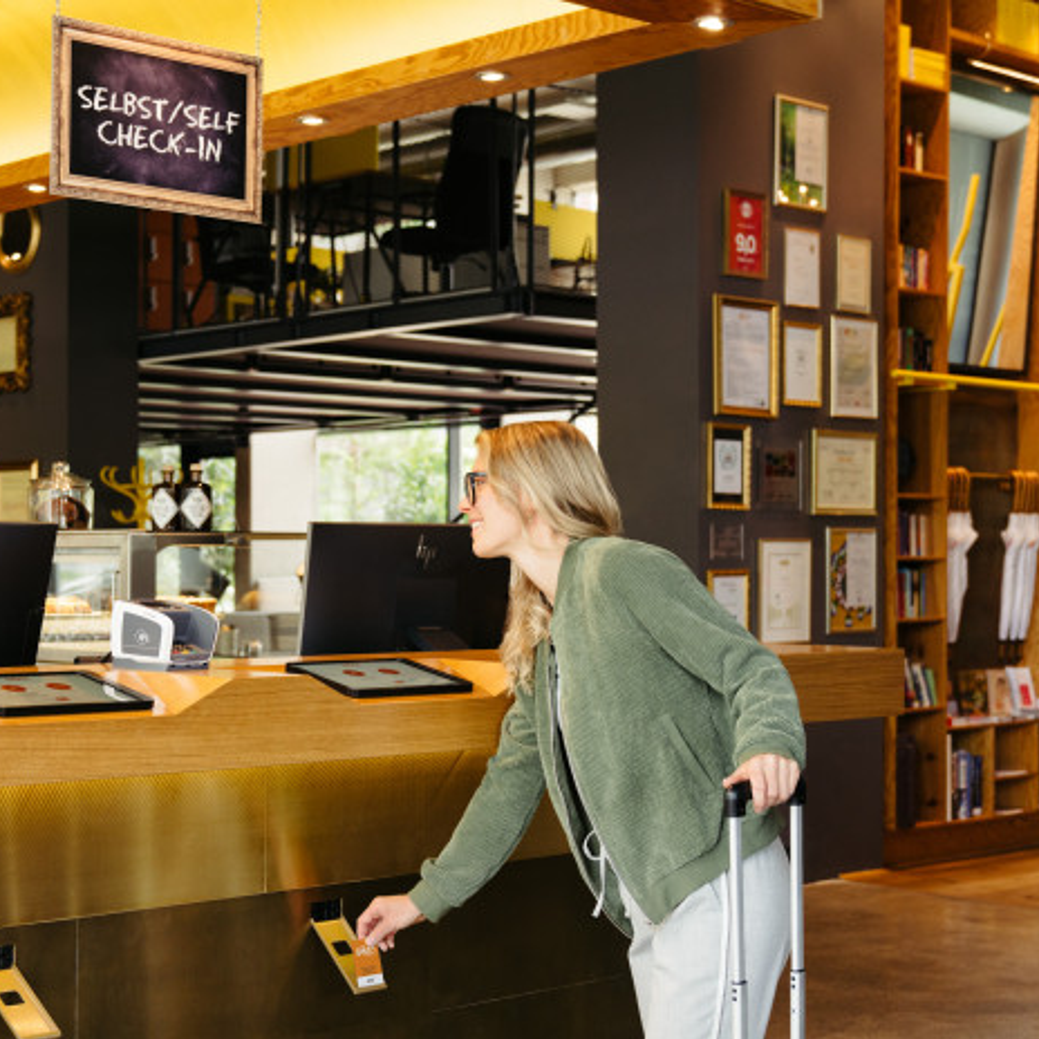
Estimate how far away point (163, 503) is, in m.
5.605
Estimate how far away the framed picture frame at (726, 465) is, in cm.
692.2
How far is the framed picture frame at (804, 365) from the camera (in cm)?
725.4
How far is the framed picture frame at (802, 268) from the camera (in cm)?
723.8
